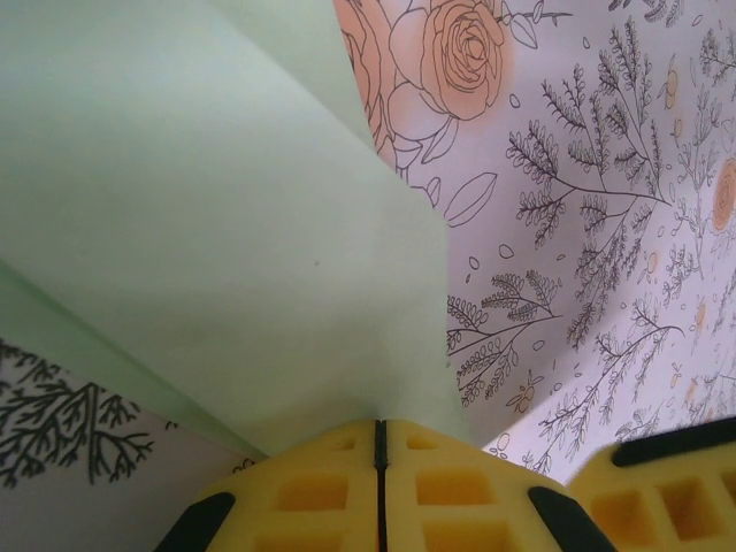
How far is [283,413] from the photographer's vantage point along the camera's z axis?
0.260ft

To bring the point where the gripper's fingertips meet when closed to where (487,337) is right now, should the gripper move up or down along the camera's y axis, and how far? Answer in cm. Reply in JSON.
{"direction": "up", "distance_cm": 1.8}

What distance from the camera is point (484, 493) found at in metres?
0.067

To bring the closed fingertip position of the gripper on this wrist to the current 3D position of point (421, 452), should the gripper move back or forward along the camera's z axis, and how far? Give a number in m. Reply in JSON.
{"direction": "back", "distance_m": 0.019}

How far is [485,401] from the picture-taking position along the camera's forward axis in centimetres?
12.3

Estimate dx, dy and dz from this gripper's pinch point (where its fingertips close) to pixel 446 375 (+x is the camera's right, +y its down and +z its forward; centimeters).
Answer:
(1.6, -1.0, 1.5)

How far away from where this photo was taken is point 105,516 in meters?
0.064

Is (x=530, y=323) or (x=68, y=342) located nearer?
(x=68, y=342)

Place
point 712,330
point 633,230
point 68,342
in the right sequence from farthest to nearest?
point 712,330
point 633,230
point 68,342

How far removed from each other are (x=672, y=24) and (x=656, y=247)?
8.3cm

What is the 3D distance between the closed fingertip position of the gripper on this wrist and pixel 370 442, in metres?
0.016

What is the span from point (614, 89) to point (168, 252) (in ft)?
0.464

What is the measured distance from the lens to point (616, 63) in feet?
0.452

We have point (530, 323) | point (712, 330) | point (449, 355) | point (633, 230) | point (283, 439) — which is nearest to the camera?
point (283, 439)

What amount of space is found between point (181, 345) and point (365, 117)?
5.0 cm

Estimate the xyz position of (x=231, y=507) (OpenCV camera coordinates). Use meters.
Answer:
(-0.019, 0.031, 0.060)

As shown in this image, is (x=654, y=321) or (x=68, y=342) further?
(x=654, y=321)

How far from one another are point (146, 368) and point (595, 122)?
0.449 feet

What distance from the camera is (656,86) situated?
159 millimetres

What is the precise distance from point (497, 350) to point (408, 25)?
0.082 m

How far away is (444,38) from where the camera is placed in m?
0.090

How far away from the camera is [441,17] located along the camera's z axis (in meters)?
0.089

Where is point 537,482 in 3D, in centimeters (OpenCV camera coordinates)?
(2.4, 3.0, 6.5)

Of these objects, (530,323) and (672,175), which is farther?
(672,175)

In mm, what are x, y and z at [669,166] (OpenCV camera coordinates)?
(121, -45, 180)

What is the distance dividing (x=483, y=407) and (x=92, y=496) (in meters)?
0.092

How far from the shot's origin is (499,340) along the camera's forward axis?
4.79 inches
